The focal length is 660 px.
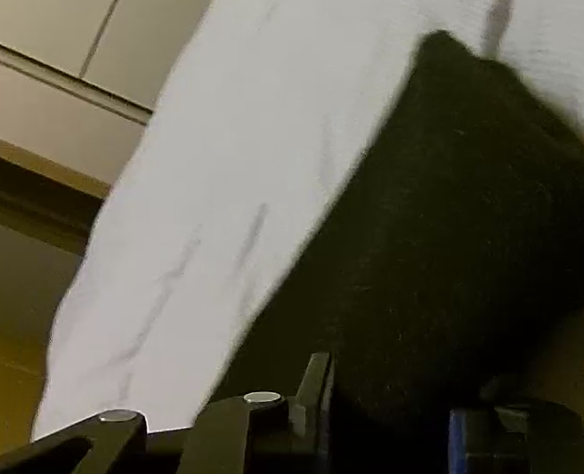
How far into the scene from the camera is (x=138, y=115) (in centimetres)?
191.0

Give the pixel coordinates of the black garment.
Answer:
[466, 225]

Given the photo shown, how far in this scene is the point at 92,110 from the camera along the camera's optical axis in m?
1.881

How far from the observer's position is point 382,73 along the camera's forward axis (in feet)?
1.178

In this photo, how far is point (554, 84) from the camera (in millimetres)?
208

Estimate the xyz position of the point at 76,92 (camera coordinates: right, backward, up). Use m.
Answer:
(-0.657, -1.854, 0.422)

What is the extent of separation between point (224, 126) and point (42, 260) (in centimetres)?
213.0

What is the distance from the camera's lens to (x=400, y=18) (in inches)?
14.18

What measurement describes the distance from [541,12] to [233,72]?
475mm

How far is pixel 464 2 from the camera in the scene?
0.982 ft

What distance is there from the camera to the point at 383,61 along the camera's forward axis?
0.363m

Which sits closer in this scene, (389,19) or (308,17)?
(389,19)

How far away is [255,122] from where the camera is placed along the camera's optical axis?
1.798 feet

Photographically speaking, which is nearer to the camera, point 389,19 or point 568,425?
point 568,425

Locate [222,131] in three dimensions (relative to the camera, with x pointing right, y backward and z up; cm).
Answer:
(-7.0, -63.6, 10.3)

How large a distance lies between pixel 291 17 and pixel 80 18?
1496mm

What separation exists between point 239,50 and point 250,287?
0.340 m

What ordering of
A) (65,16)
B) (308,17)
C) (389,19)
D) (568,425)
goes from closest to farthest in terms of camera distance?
(568,425) < (389,19) < (308,17) < (65,16)
